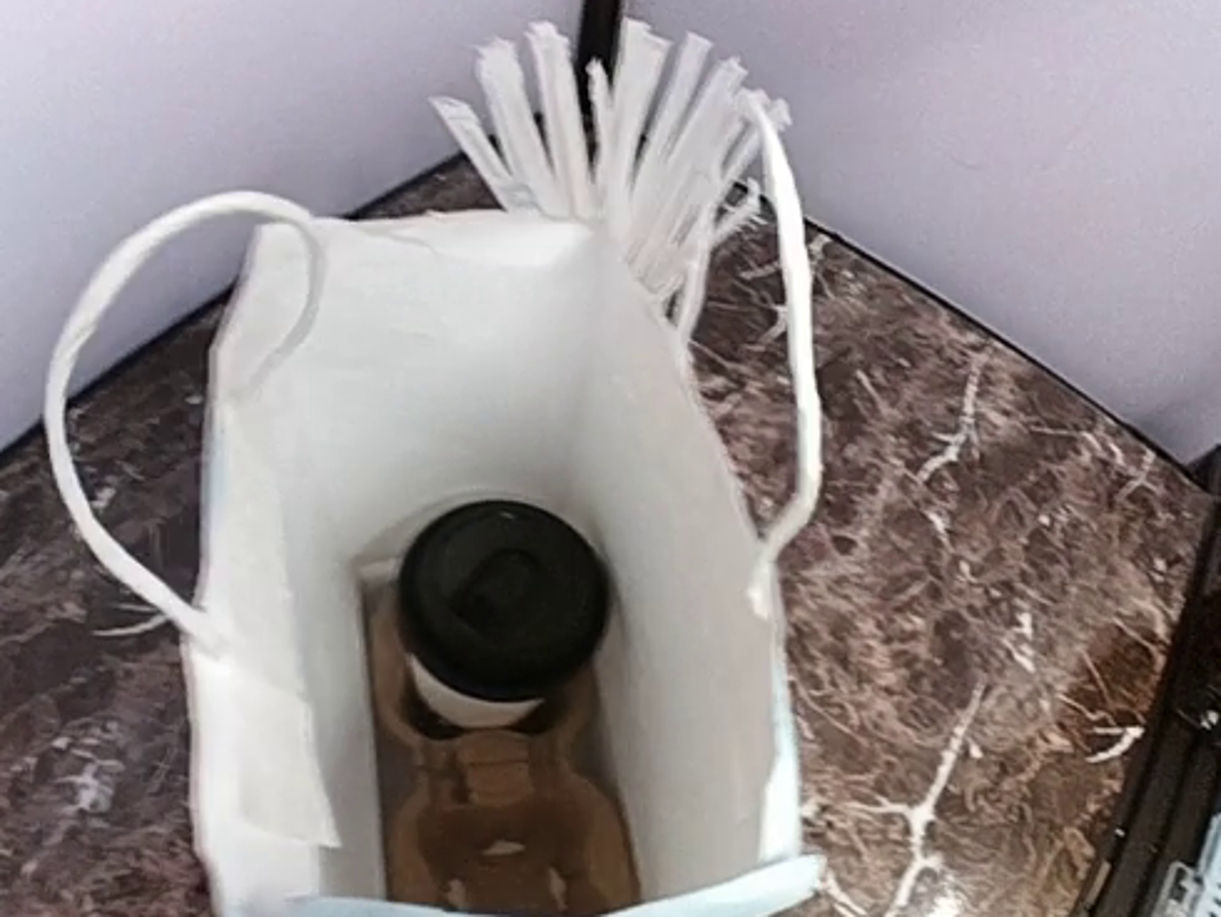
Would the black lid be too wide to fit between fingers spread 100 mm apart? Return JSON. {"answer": false}
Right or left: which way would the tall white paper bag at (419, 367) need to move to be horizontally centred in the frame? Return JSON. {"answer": "right"}
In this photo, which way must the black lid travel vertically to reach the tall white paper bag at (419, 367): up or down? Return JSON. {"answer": "up"}
